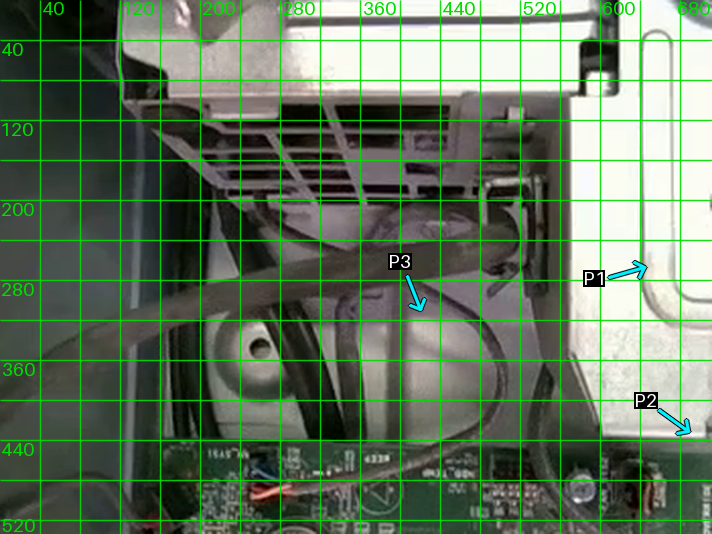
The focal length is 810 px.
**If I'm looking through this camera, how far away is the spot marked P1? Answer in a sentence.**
The range from the camera to the spot marked P1 is 12.2 centimeters.

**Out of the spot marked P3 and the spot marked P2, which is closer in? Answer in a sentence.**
For the spot marked P3 versus the spot marked P2, closer to the camera is the spot marked P2.

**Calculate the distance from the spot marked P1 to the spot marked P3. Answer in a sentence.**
distance from the spot marked P1 to the spot marked P3 is roughly 10.2 centimeters

